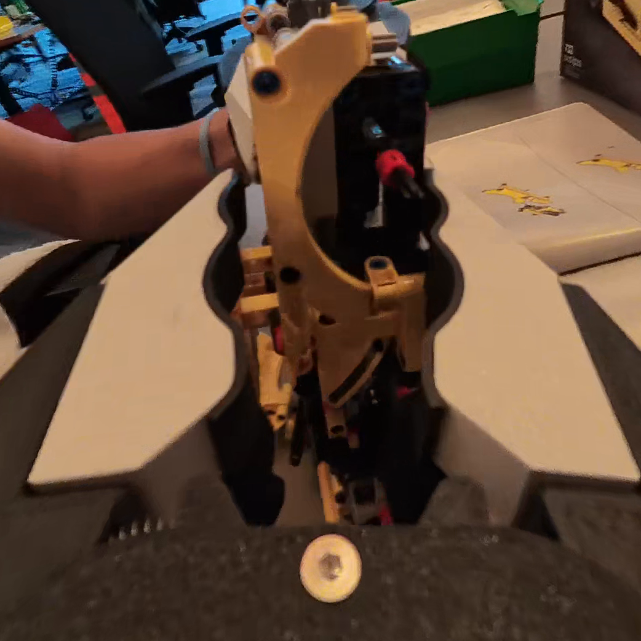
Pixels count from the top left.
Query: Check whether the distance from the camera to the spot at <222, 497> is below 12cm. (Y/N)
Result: Y
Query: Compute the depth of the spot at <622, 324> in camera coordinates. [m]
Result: 0.310m
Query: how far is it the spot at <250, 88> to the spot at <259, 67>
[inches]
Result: 0.2in
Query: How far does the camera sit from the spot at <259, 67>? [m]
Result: 0.096m
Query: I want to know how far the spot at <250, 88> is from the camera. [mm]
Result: 98mm
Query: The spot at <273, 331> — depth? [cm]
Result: 14.7cm
